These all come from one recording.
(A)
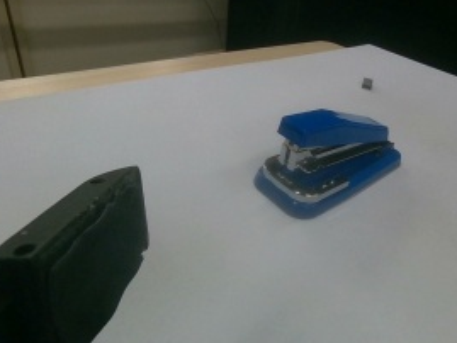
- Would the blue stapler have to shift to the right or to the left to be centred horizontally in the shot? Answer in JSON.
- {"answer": "left"}
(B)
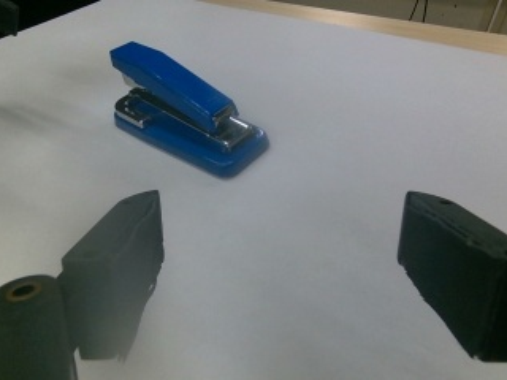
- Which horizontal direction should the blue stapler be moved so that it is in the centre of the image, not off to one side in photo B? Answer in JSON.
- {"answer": "right"}
